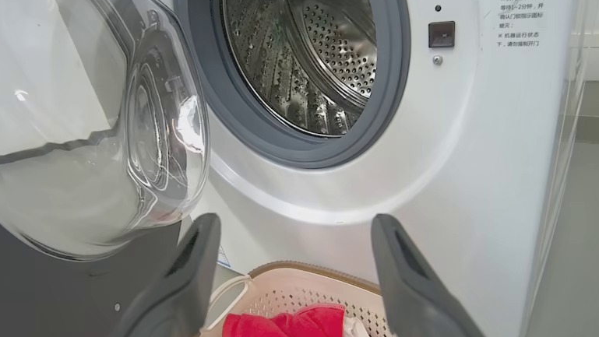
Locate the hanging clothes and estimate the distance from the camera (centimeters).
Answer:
I can't tell, because I don't see any hanging clothes.
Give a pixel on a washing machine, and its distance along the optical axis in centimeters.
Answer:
(470, 156), 35cm
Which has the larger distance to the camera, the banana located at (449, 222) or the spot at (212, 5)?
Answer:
I'd need a view that shows the banana, and this one doesn't.
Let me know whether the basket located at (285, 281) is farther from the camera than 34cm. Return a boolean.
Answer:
true
